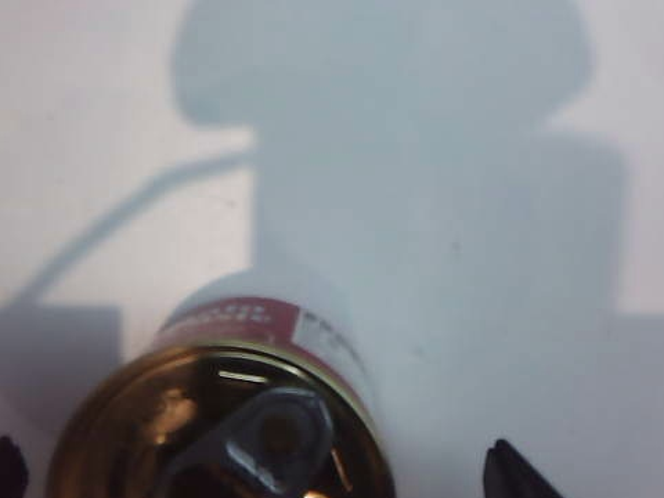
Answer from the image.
**Question:** How far is it from the point at x=408, y=325 over to the point at x=137, y=271 (centimetres)? Leave out the unit.
**Answer:** 5.7

**Question:** How far is it from the point at x=645, y=210 over to the point at x=480, y=163 (centimetres)? Leave out the unit.
**Answer:** 3.4

**Question:** How far is it from the point at x=122, y=400 over to the point at x=93, y=489 (centimetres)? Leave out the unit.
**Answer:** 1.5

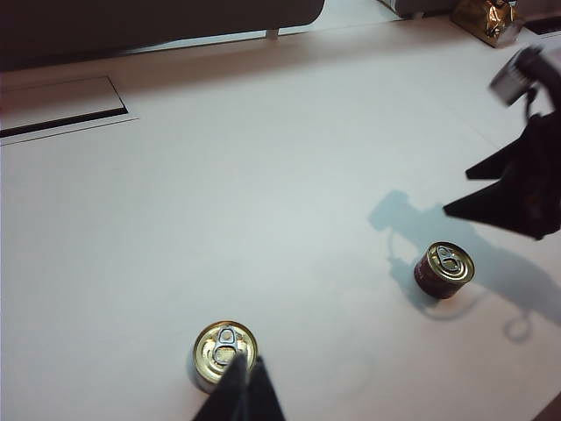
**Question:** How far is it from the point at x=294, y=71 over to the point at x=33, y=30 (centimetres)? Leave out the unit.
**Answer:** 39.2

**Question:** How far is it from the point at x=88, y=243 over to the point at x=99, y=239 (centimetres)? Leave out the unit.
**Answer:** 1.1

**Question:** How far is it from the point at x=446, y=85 over to the point at x=530, y=257 (centimetres)? Leave out the unit.
**Answer:** 39.5

